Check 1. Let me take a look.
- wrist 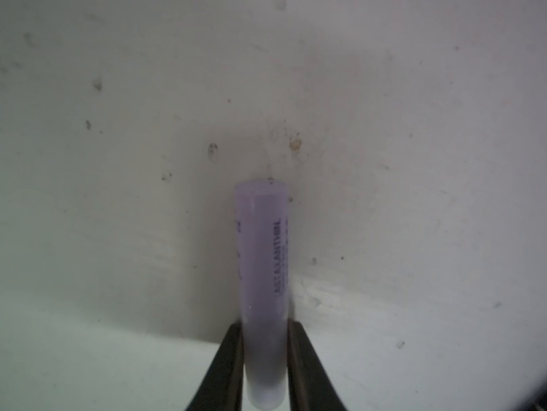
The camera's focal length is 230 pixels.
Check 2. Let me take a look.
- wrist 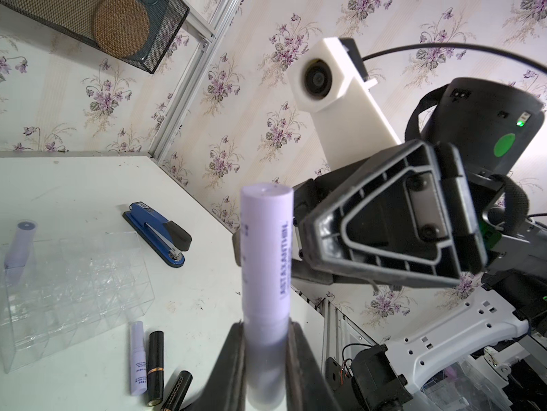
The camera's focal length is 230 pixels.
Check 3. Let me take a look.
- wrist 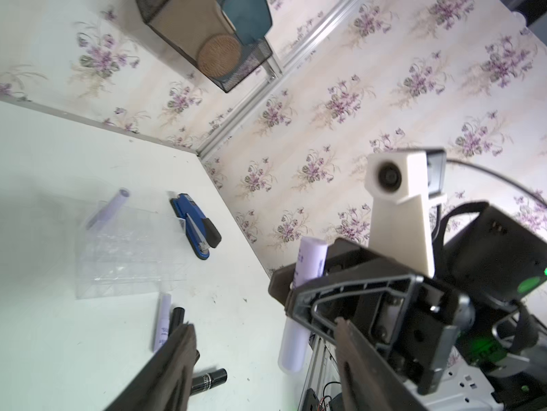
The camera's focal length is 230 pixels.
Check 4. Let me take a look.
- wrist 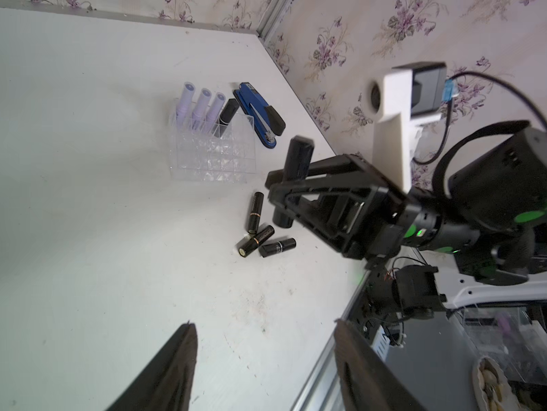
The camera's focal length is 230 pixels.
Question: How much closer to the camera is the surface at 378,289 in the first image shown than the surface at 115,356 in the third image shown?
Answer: 19.1 centimetres

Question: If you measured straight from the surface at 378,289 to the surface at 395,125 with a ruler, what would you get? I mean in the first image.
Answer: approximately 6.0 centimetres

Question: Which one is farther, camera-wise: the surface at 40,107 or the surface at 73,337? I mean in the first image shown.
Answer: the surface at 73,337

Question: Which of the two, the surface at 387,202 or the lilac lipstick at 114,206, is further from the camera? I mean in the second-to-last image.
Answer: the lilac lipstick at 114,206

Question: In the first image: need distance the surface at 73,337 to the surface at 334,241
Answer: approximately 10.8 centimetres

